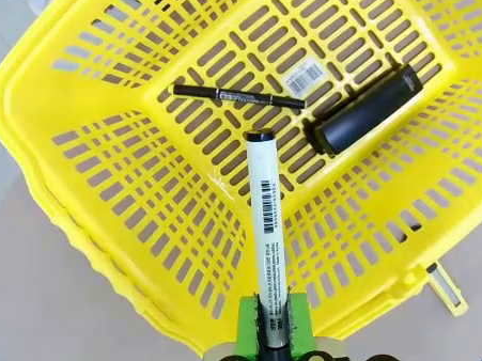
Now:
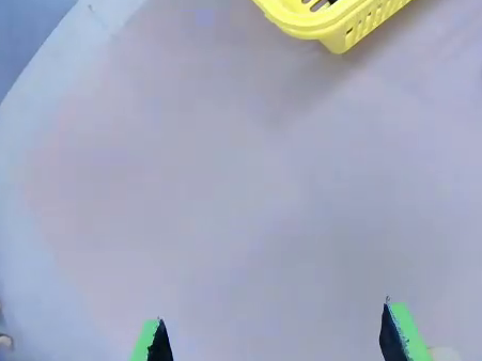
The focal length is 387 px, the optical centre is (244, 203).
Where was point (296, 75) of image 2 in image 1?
hidden
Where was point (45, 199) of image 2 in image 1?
out of view
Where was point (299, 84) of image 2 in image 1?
hidden
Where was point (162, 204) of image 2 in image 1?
[102, 345]
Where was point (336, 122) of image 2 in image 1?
hidden
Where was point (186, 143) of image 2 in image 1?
[115, 300]
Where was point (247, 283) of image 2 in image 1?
out of view
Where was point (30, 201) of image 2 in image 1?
out of view
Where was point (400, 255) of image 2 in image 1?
out of view
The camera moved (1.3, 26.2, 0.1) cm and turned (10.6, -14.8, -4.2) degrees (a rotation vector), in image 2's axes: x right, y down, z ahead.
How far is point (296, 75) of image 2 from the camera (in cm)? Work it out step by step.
Match in image 1: hidden, so can't triangulate
Depth ≈ 39.5 cm
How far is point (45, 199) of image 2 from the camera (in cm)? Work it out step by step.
Match in image 1: out of view, so can't triangulate
Depth ≈ 51.9 cm
